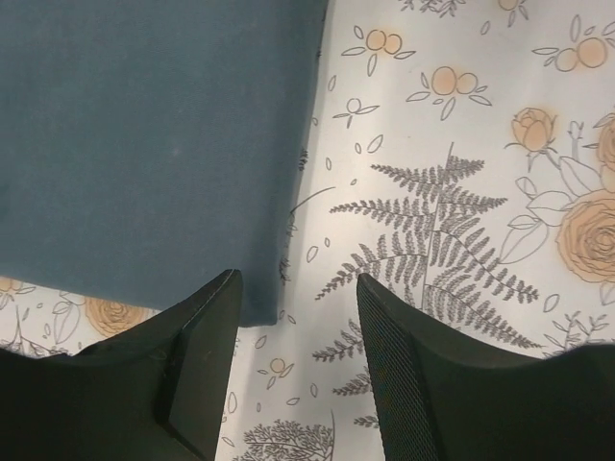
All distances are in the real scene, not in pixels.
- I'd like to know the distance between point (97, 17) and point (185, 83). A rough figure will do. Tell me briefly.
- Point (97, 17) and point (185, 83) sit about 6 cm from each other.
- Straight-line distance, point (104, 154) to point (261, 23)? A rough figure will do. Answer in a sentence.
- Point (261, 23) lies at a distance from point (104, 154) of about 10 cm.
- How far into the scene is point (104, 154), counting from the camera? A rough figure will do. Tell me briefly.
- The distance from the camera to point (104, 154) is 19 cm.
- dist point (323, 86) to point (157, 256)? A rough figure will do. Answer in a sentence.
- Point (157, 256) lies at a distance from point (323, 86) of about 11 cm.
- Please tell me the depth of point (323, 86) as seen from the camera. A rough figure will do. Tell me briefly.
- By my estimate, point (323, 86) is 18 cm from the camera.
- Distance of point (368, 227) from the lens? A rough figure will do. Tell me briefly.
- The distance from the camera to point (368, 227) is 18 cm.
